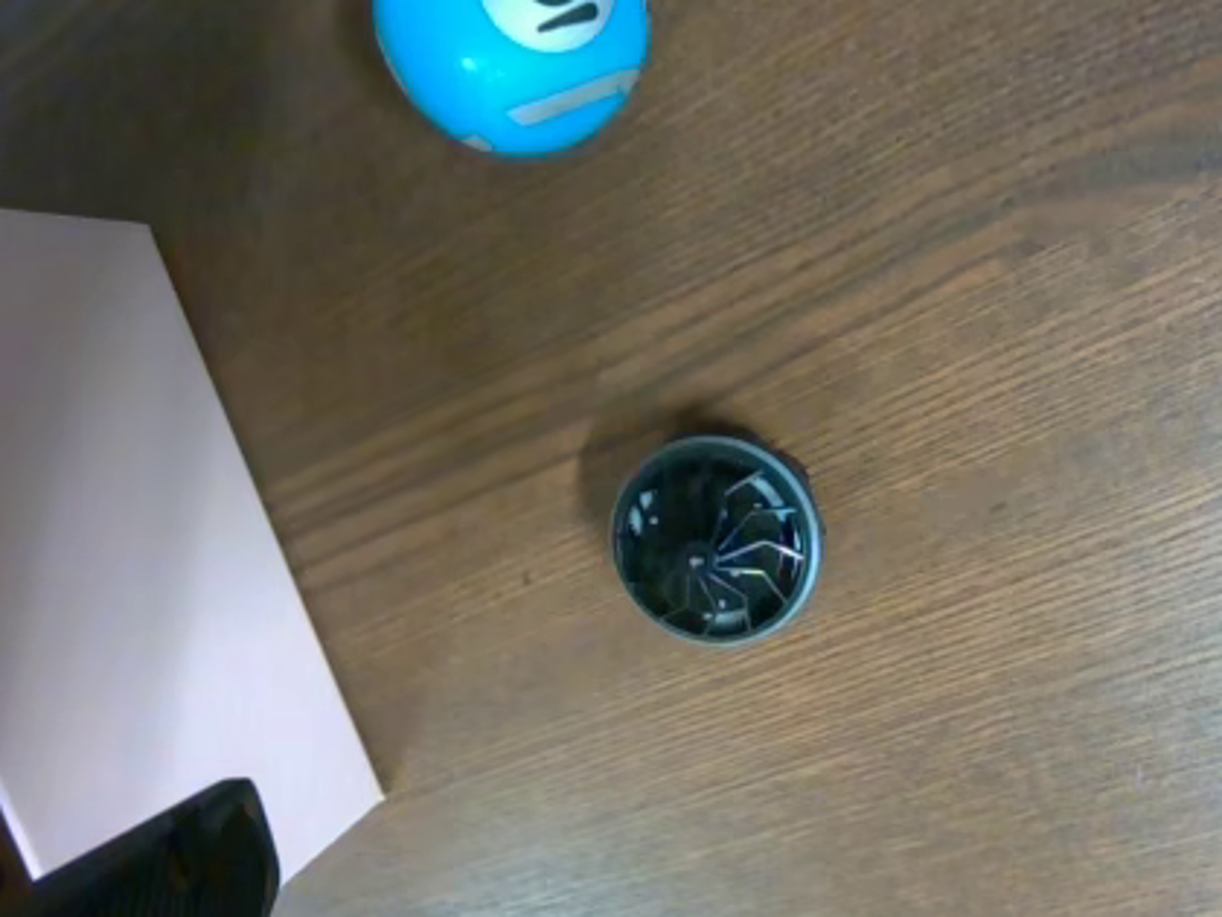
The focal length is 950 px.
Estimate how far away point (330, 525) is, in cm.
28.2
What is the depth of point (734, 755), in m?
0.266
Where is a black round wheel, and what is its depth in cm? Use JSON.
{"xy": [717, 531], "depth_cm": 22.9}
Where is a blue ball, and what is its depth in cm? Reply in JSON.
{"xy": [516, 39], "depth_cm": 18.9}
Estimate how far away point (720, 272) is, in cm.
24.2
